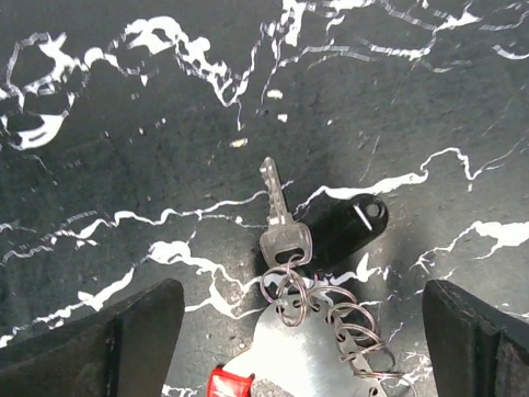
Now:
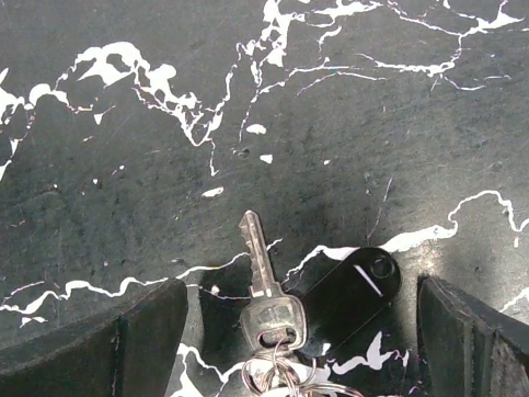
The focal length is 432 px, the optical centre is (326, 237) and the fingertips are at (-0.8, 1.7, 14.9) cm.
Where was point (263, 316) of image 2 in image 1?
[278, 240]
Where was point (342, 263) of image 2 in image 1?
[341, 203]
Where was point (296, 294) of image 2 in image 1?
[304, 222]
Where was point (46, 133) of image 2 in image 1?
[99, 90]
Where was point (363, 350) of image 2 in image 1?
[353, 266]
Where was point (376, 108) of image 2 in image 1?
[369, 81]
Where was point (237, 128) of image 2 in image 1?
[259, 93]
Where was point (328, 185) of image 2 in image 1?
[330, 140]
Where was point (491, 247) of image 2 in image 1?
[451, 190]
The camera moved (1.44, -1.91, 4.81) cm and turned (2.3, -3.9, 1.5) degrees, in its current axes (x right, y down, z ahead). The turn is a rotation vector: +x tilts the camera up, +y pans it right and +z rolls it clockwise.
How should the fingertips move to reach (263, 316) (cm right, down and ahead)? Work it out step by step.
In image 1: (278, 240)
Lens distortion: small
Corrected for the turn = (278, 240) rotated by (-2.3, 3.9, -1.5) degrees = (308, 258)
Parallax in y = 258 - 316 = -58 px
Pixels from centre = 258 - 237 = 21 px
Depth = (focal length × move down - pixels from centre × move ahead) / parallax = (432 × (-1.91) - 21 × 4.81) / (-58) = (-825.12 - 101.01) / (-58) = -926.13 / (-58) = 16.0 cm
Right of the camera = (x - centre x) × depth / focal length = (263 - 326) × 16.0 / 432 = -2.3 cm
Down from the camera = (y - centre y) × depth / focal length = (316 - 237) × 16.0 / 432 = 2.9 cm
From the fingertips = (right, down, depth) - fingertips = (-2.3, 2.9, 16.0) - (-0.8, 1.7, 14.9) = (-1.5, 1.2, 1.1) cm
Between the fingers? maybe
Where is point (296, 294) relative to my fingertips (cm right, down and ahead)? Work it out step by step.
In image 1: (304, 222)
Lens distortion: small
Corrected for the turn = (304, 222) rotated by (-2.3, 3.9, -1.5) degrees = (333, 240)
Parallax in y = 240 - 294 = -54 px
Pixels from centre = 240 - 237 = 3 px
Depth = (focal length × move down - pixels from centre × move ahead) / parallax = (432 × (-1.91) - 3 × 4.81) / (-54) = (-825.12 - 14.43) / (-54) = -839.55 / (-54) = 15.5 cm
Right of the camera = (x - centre x) × depth / focal length = (296 - 326) × 15.5 / 432 = -1.1 cm
Down from the camera = (y - centre y) × depth / focal length = (294 - 237) × 15.5 / 432 = 2.0 cm
From the fingertips = (right, down, depth) - fingertips = (-1.1, 2.0, 15.5) - (-0.8, 1.7, 14.9) = (-0.3, 0.3, 0.6) cm
Between the fingers? yes
